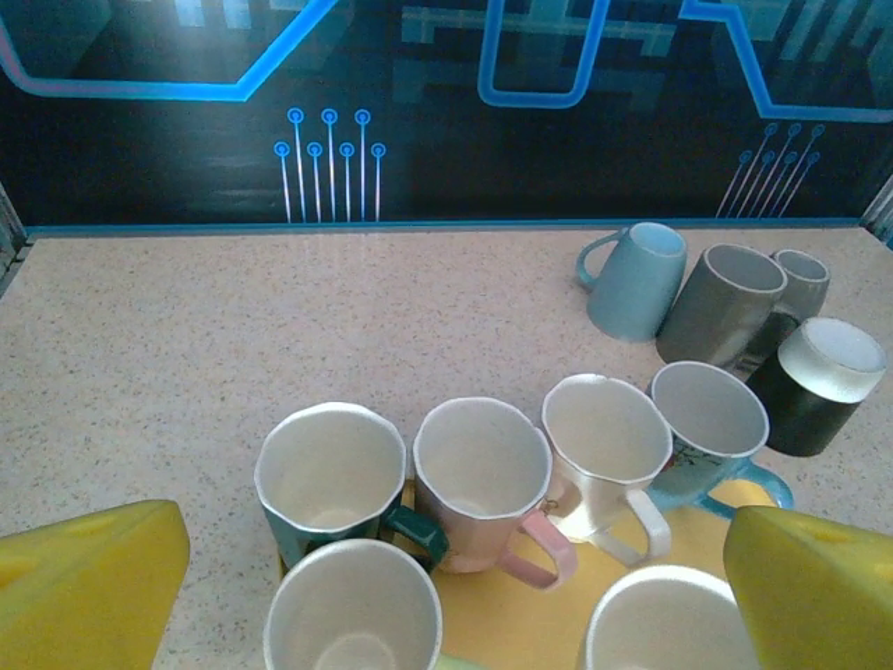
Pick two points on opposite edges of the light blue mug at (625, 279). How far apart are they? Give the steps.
True size ≈ 11.8 cm
Endpoints: (601, 328), (654, 223)
Size in the image = √((654 − 601)² + (328 − 223)²) = 118 px
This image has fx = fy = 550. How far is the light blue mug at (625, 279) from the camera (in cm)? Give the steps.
Depth = focal length × true size / size in the image = 550 × 11.8 / 118 = 55.0 cm
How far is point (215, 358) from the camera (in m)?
0.498
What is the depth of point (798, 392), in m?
0.453
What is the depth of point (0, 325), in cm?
49.9
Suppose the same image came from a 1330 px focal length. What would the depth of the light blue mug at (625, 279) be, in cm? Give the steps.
Depth = focal length × true size / size in the image = 1330 × 11.8 / 118 = 133.0 cm
